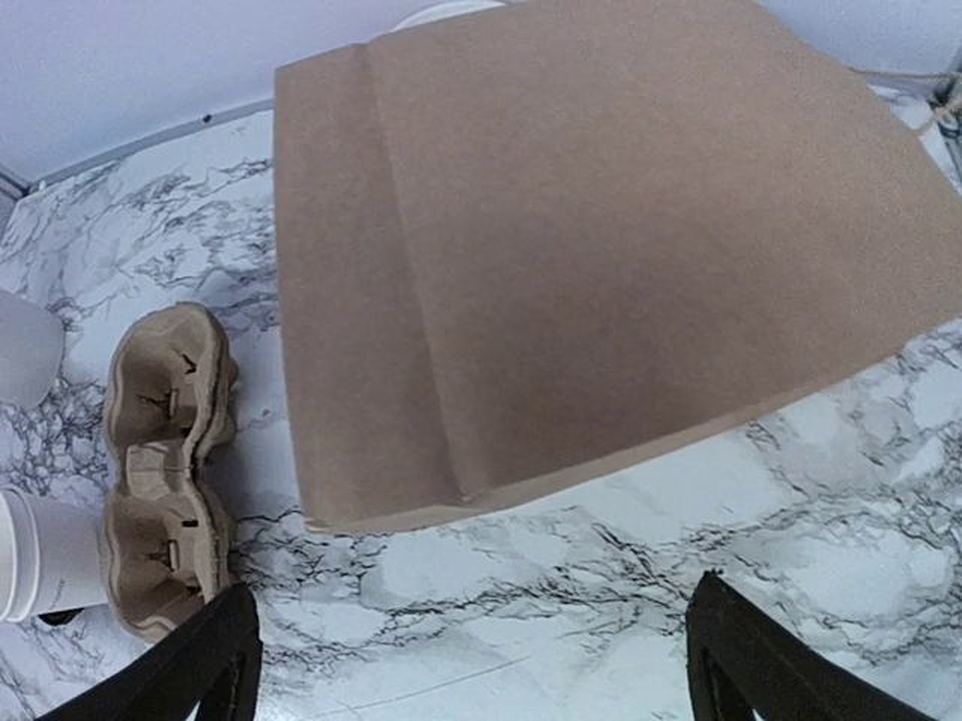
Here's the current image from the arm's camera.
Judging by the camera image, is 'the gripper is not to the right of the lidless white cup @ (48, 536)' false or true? false
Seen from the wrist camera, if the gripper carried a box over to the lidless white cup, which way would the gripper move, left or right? left
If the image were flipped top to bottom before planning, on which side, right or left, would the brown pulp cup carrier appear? left
